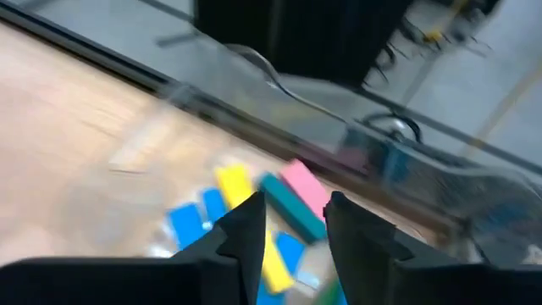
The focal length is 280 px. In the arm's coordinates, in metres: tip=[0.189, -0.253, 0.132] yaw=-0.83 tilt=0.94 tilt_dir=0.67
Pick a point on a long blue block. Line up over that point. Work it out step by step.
Long blue block: at (290, 248)
Spot straight below the gripper: (271, 261)
Error right in the image ~ 0.016 m
Error up in the image ~ 0.012 m
Image right, in the arm's axes = (cos(yaw), sin(yaw)) = (cos(-0.83), sin(-0.83)) = (0.675, -0.738)
Image up, in the arm's axes = (-sin(yaw), cos(yaw)) = (0.738, 0.675)
Move = error right * image right + error up * image up = 0.016 * (0.675, -0.738) + 0.012 * (0.738, 0.675) = (0.020, -0.004) m
Target = tip + move = (0.189, -0.253) + (0.020, -0.004) = (0.209, -0.257) m
Length of the move = sqrt(0.020**2 + (-0.004)**2) = 0.02040 m
Already lined up (within 0.02 m)? 0.02040 >= 0.02, so no
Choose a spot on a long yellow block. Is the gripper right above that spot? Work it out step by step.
Long yellow block: at (232, 174)
Spot straight below the gripper: (271, 261)
Error right in the image ~ -0.035 m
Error up in the image ~ 0.074 m
Image right, in the arm's axes = (cos(yaw), sin(yaw)) = (cos(-0.83), sin(-0.83)) = (0.675, -0.738)
Image up, in the arm's axes = (-sin(yaw), cos(yaw)) = (0.738, 0.675)
Move = error right * image right + error up * image up = -0.035 * (0.675, -0.738) + 0.074 * (0.738, 0.675) = (0.031, 0.076) m
Target = tip + move = (0.189, -0.253) + (0.031, 0.076) = (0.220, -0.177) m
Length of the move = sqrt(0.031**2 + 0.076**2) = 0.082 m
Lined up (within 0.02 m)? 0.082 >= 0.02, so no
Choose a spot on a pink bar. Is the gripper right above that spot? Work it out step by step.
Pink bar: at (296, 174)
Spot straight below the gripper: (271, 261)
Error right in the image ~ 0.024 m
Error up in the image ~ 0.080 m
Image right, in the arm's axes = (cos(yaw), sin(yaw)) = (cos(-0.83), sin(-0.83)) = (0.675, -0.738)
Image up, in the arm's axes = (-sin(yaw), cos(yaw)) = (0.738, 0.675)
Move = error right * image right + error up * image up = 0.024 * (0.675, -0.738) + 0.080 * (0.738, 0.675) = (0.075, 0.036) m
Target = tip + move = (0.189, -0.253) + (0.075, 0.036) = (0.264, -0.217) m
Length of the move = sqrt(0.075**2 + 0.036**2) = 0.083 m
Lined up (within 0.02 m)? 0.083 >= 0.02, so no
